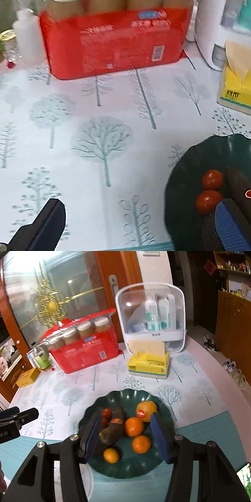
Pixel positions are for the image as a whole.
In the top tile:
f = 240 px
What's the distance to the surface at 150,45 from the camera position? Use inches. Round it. 17 in
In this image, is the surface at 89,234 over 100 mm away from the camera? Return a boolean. true
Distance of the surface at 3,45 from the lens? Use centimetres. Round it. 48 cm
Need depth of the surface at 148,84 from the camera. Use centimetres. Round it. 45 cm
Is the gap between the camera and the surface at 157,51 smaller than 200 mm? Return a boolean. false
